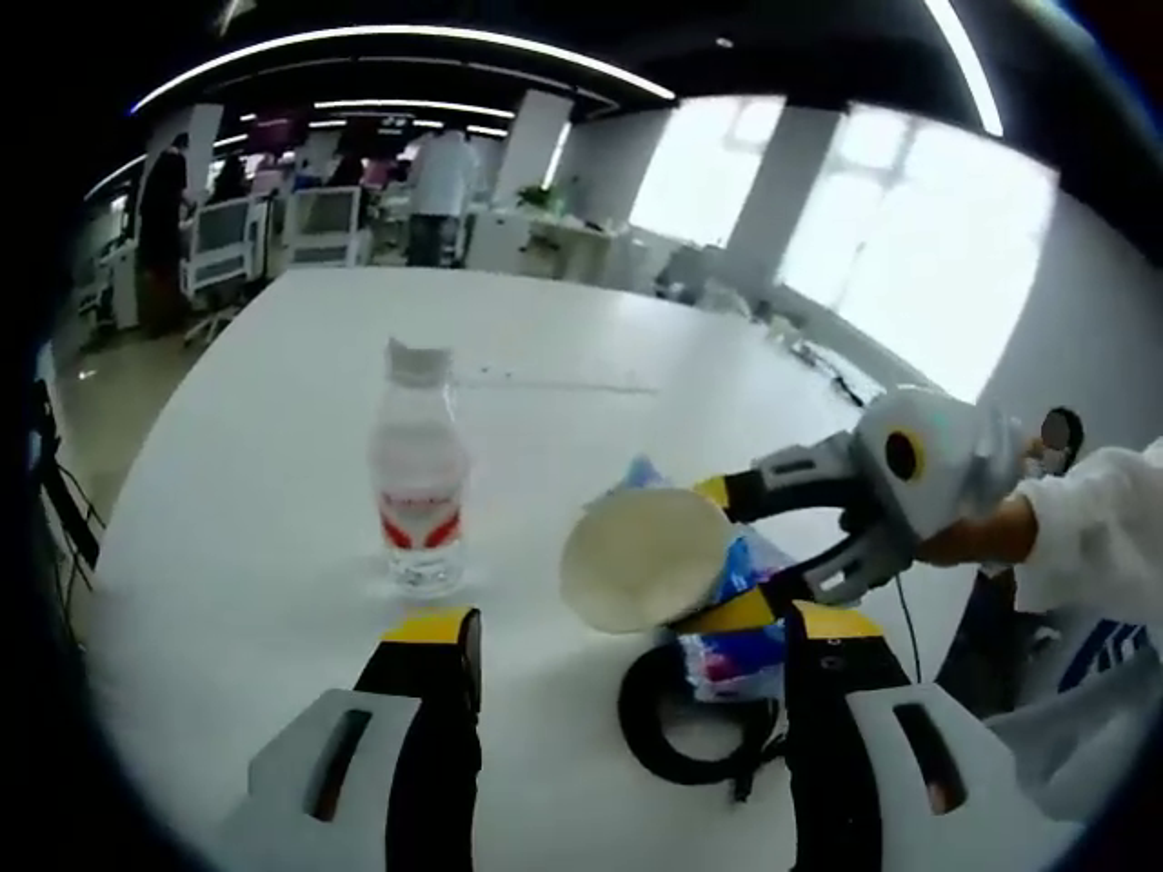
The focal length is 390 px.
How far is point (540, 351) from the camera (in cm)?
58.6
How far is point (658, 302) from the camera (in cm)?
115.8
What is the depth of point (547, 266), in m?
3.632
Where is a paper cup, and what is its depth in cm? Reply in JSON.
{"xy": [644, 553], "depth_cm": 15.8}
